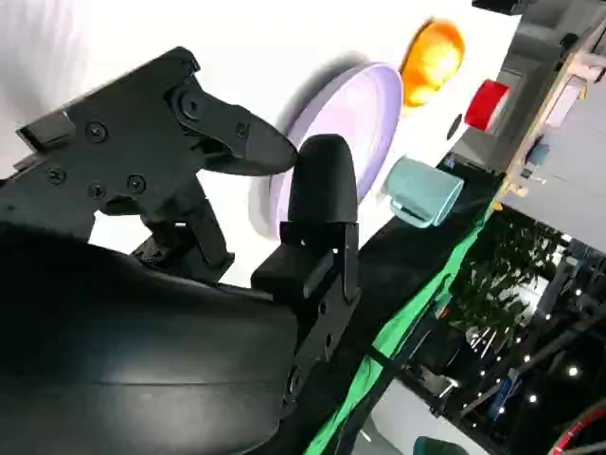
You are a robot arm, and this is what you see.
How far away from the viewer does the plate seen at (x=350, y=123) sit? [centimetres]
37.2

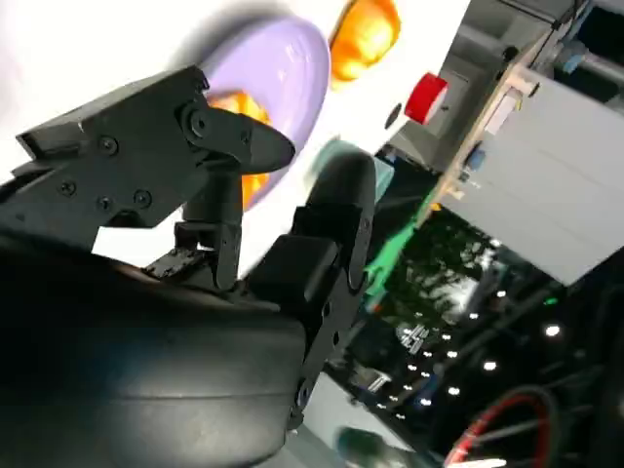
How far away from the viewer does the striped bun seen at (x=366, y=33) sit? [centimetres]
38.2

